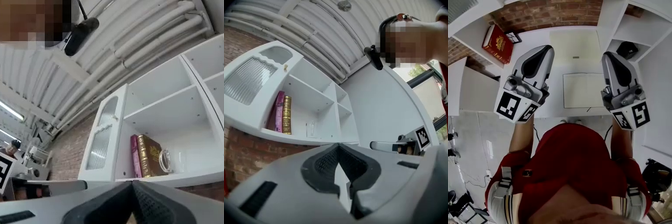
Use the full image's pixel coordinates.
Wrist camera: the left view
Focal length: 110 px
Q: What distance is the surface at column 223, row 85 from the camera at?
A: Around 30.3 centimetres
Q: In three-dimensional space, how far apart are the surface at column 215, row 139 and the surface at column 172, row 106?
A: Around 24.0 centimetres
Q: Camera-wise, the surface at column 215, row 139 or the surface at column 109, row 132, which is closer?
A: The surface at column 215, row 139
